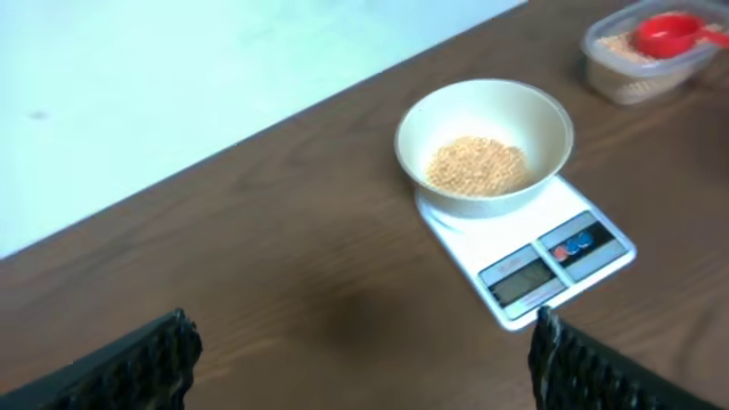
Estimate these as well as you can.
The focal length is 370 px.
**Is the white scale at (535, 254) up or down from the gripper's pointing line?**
down

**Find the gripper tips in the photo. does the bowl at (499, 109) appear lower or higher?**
higher

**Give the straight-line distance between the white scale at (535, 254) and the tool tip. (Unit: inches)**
~12.6 inches

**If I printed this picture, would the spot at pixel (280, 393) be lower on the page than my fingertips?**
yes

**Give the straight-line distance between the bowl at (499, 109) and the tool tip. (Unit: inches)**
~15.3 inches

